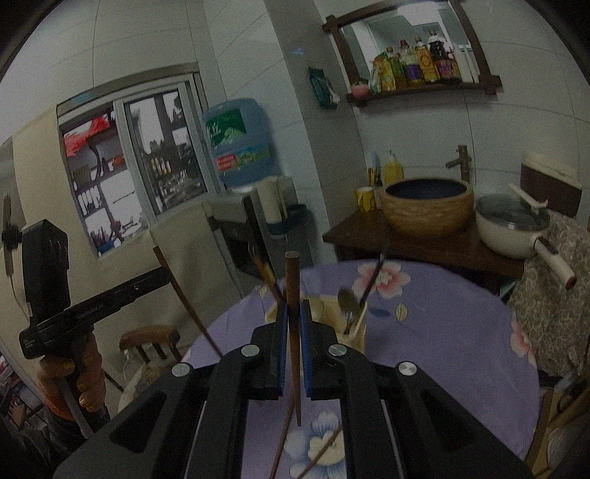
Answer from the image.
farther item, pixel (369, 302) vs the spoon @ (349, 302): Pixel (369, 302).
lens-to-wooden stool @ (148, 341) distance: 57.6 centimeters.
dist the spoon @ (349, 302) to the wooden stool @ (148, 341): 65.4 centimeters.
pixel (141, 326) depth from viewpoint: 88.2 centimeters.
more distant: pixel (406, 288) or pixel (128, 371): Pixel (128, 371).
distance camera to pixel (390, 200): 70.1 centimeters.
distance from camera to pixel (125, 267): 82.8 centimeters.
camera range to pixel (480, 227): 51.4 centimeters.
